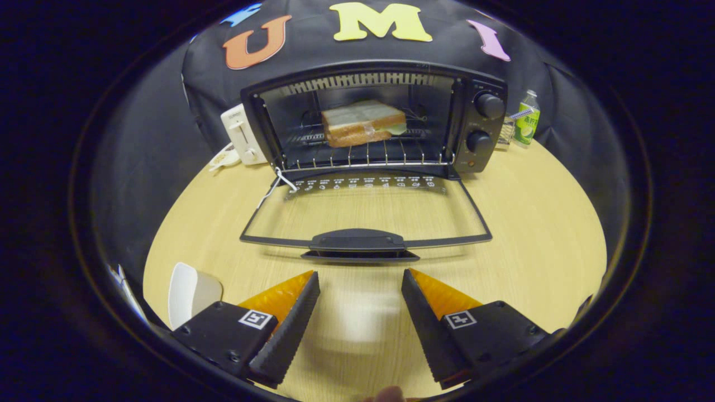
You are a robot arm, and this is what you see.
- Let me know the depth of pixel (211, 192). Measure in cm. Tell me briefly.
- 29.5 cm or so.
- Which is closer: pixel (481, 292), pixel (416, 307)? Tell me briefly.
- Looks like pixel (416, 307).
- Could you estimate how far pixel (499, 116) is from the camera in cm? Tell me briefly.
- The camera is 14.2 cm from pixel (499, 116).
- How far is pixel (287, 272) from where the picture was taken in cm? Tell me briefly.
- The depth is 17.4 cm.
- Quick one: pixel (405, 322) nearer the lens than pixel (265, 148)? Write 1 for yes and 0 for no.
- 1
